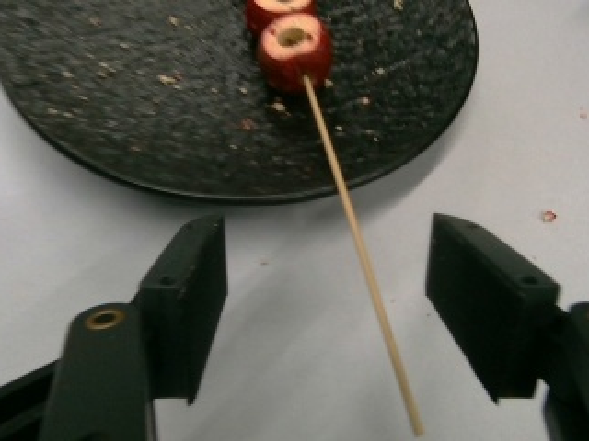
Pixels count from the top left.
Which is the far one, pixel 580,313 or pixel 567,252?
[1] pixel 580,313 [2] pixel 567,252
2
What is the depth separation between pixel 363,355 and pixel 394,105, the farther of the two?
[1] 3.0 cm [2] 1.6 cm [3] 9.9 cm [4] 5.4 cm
1
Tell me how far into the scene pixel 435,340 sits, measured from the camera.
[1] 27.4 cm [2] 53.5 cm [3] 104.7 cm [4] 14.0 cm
4
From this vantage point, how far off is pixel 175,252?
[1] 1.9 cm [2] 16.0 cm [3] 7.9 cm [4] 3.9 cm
3
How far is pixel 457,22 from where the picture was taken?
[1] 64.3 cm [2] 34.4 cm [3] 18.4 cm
3
